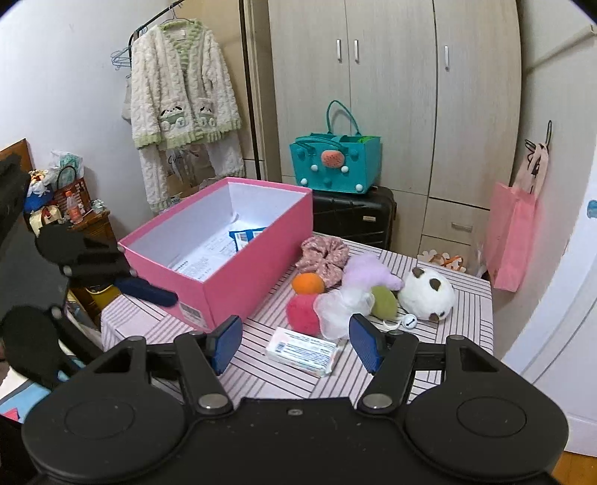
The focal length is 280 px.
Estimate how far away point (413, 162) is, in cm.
100.9
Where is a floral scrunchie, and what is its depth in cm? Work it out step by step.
Position in the image: (325, 257)
Opposite edges: (301, 251), (344, 267)
Size in the image = √((344 - 301)² + (267 - 251)²) = 46 px
Real size ≈ 7.5 cm
Depth = focal length · real size / size in the image = 280 · 7.5 / 46 = 45.7 cm
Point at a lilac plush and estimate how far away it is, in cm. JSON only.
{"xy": [368, 271], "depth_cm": 40.3}
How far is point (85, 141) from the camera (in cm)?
118.6
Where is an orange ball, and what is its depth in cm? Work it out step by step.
Position in the image: (308, 284)
Opposite edges: (291, 284), (323, 283)
Size in the image = √((323 - 291)² + (284 - 283)²) = 32 px
Real size ≈ 4.9 cm
Depth = focal length · real size / size in the image = 280 · 4.9 / 32 = 42.9 cm
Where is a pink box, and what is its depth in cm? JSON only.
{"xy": [239, 276], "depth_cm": 34.6}
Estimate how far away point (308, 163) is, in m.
1.02
